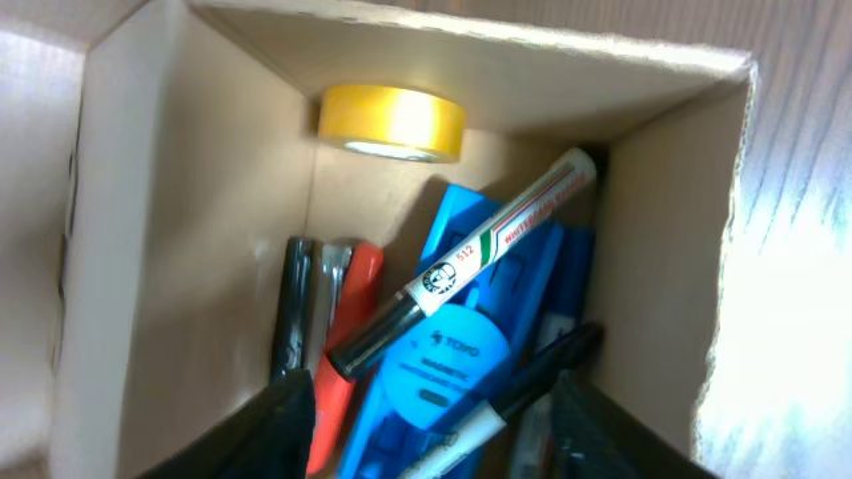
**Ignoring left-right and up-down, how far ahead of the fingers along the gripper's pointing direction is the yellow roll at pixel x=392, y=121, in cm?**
8.3 cm

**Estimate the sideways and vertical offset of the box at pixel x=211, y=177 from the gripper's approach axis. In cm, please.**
Left: 6.5 cm, up: 3.2 cm

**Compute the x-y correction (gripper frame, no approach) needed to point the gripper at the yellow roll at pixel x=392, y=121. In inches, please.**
Left: 0.5 in, up: 1.7 in

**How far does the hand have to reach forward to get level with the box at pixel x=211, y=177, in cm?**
5.4 cm

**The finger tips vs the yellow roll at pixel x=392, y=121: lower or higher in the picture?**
Lower

